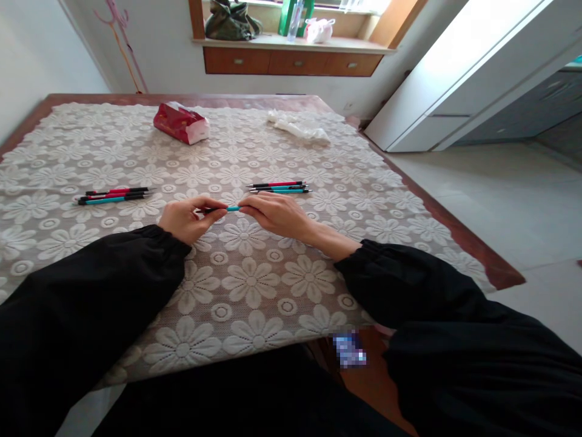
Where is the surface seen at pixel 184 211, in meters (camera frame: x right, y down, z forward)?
(-0.153, -0.012, 0.246)

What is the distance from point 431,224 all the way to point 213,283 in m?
0.464

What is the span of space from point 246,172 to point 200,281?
322mm

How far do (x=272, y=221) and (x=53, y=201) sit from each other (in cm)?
40.8

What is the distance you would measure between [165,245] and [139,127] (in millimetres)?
507

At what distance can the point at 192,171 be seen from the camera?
39.3 centimetres

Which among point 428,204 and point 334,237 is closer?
point 334,237

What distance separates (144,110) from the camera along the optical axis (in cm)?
48.9

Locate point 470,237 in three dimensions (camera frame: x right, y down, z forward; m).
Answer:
(0.354, 0.052, 0.479)

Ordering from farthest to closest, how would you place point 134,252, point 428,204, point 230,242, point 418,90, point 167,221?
point 418,90
point 428,204
point 230,242
point 167,221
point 134,252

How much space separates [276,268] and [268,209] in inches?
5.12

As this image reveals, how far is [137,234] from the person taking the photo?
220 mm

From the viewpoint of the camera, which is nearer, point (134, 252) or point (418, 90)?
point (134, 252)

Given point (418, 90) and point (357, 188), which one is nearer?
point (357, 188)

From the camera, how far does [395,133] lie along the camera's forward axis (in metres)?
1.887

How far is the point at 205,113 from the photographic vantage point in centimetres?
54.9

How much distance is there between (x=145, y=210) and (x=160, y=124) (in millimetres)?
329

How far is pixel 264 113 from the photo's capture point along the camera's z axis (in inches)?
24.71

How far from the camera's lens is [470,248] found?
1.504ft

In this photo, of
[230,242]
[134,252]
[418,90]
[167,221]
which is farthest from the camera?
[418,90]

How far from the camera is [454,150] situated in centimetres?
230.7

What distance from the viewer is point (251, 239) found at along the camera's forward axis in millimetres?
331

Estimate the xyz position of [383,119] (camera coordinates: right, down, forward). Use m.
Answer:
(0.820, -1.196, 1.970)
